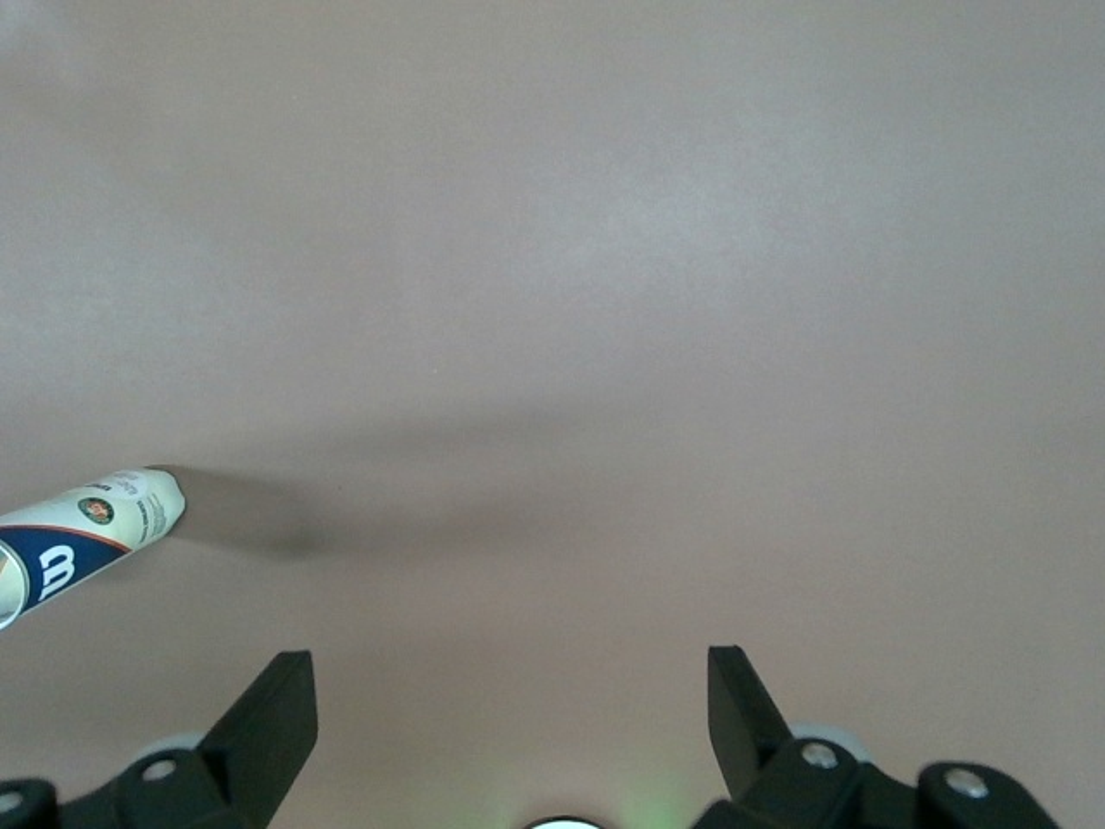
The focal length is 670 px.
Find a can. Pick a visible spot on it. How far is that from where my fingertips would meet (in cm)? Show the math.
Where the fingertips would meet: pixel (512, 660), depth ≈ 16.4 cm
Can: pixel (63, 539), depth ≈ 50.2 cm
Forward = object depth − fingertip depth = 50.2 − 16.4 = 33.8 cm
Right of the fingertips ≈ -36.4 cm
Down from the fingertips ≈ 3.3 cm
Total distance = √(forward² + right² + down²) = √(33.8² + (-36.4)² + 3.3²) = 49.8 cm
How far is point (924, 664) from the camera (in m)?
0.677
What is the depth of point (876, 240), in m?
0.610
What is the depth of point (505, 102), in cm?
59.9
